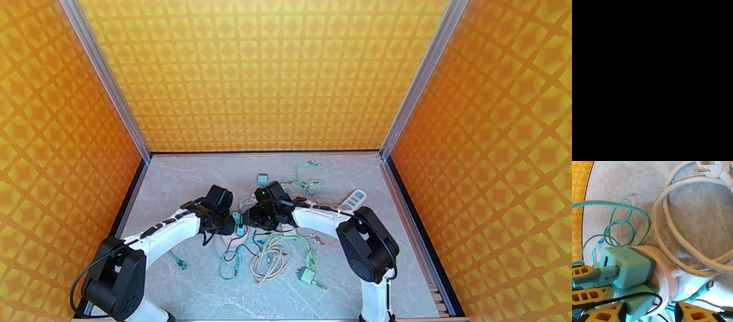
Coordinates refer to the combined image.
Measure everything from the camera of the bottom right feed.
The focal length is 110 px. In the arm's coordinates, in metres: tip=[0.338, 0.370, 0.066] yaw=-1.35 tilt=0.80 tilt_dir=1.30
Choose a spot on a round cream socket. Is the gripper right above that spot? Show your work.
Round cream socket: pixel (664, 272)
Spot straight below the gripper: (672, 290)
Offset right in the picture ≈ -0.009 m
Offset up in the picture ≈ 0.021 m
Picture right, in the arm's axes = (cos(yaw), sin(yaw)) = (cos(-1.35), sin(-1.35)) = (0.219, -0.976)
Picture up, in the arm's axes = (-sin(yaw), cos(yaw)) = (0.976, 0.219)
Move = offset right × picture right + offset up × picture up = -0.009 × (0.219, -0.976) + 0.021 × (0.976, 0.219) = (0.019, 0.013) m
Goal = tip + move = (0.338, 0.370) + (0.019, 0.013) = (0.357, 0.383) m
Length of the move = √(0.019² + 0.013²) = 0.023 m
Lined up (within 0.02 m)? 0.023 ≥ 0.02, so no
